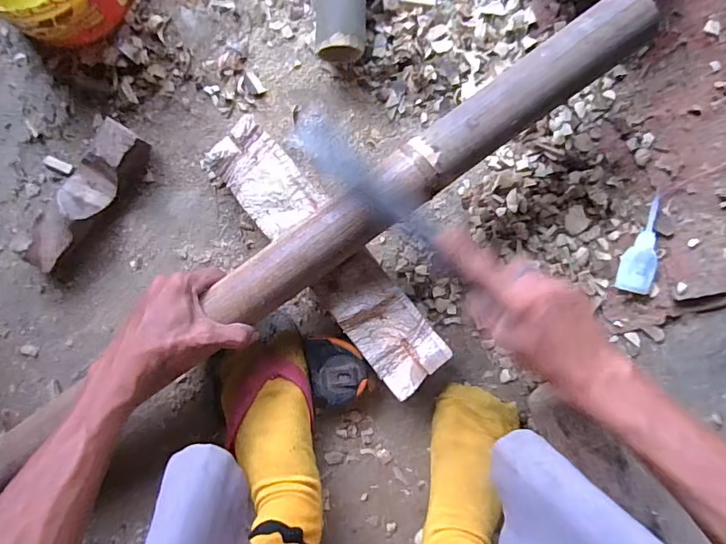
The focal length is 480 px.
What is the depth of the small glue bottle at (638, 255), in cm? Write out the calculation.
Endpoints: (655, 197), (635, 294)
True span ≈ 10.4 cm
Apparent span = √((655 − 635)² + (294 − 197)²) = 99 px
Depth = focal length × true span / apparent span = 480 × 10.4 / 99 = 50.4 cm
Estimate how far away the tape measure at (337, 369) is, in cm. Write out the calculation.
Endpoints: (337, 337), (337, 410)
True span ≈ 7.6 cm
Apparent span = 410 − 337 = 73 px
Depth = focal length × true span / apparent span = 480 × 7.6 / 73 = 50.0 cm
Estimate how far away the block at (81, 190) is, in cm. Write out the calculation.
Endpoints: (132, 131), (39, 271)
True span ≈ 17.1 cm
Apparent span = √((132 − 39)² + (271 − 131)²) = 168 px
Depth = focal length × true span / apparent span = 480 × 17.1 / 168 = 48.9 cm
